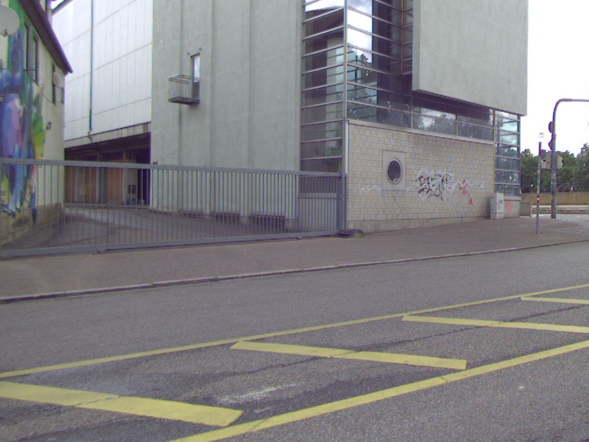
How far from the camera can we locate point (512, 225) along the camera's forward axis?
17954mm

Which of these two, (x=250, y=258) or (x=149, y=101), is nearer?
(x=250, y=258)

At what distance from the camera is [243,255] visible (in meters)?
11.8

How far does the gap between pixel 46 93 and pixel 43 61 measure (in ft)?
4.05

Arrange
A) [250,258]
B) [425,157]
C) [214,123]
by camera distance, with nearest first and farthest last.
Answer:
[250,258] → [425,157] → [214,123]

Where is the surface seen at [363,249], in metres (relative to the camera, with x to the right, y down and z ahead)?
(1.69, 0.67, 12.69)

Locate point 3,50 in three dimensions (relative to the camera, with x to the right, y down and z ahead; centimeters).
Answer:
(-746, -423, 1421)

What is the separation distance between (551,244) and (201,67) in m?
17.1

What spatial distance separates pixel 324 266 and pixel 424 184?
10.9 metres

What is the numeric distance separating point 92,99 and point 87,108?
94cm

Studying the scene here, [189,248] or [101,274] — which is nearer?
[101,274]

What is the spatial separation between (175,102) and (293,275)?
61.2 ft

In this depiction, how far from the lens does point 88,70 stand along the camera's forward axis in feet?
129

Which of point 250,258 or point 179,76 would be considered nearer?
point 250,258

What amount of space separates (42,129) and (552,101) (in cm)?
2262

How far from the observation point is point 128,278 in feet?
30.6

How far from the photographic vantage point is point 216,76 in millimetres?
23258

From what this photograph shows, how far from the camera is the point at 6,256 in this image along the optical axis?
36.8ft

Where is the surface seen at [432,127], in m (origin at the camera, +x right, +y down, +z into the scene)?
(5.51, -3.57, 20.37)

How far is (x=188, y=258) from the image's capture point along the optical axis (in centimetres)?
1119

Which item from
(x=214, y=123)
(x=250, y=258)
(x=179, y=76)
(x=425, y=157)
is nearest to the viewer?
(x=250, y=258)

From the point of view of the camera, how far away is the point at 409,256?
11841 millimetres

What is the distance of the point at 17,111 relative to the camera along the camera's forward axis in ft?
52.2
